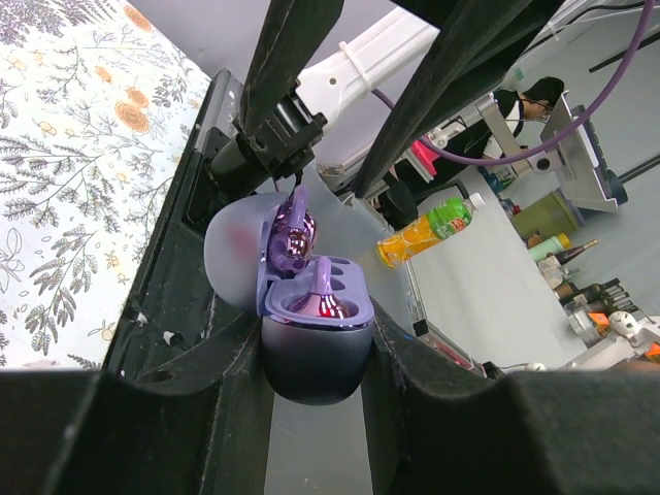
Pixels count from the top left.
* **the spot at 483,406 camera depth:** 4.3 centimetres
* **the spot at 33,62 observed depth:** 36.3 centimetres
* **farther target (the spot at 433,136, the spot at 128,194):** the spot at 433,136
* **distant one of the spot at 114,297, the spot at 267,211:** the spot at 114,297
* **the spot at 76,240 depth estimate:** 30.4 centimetres
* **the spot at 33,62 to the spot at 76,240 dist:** 18.9 centimetres
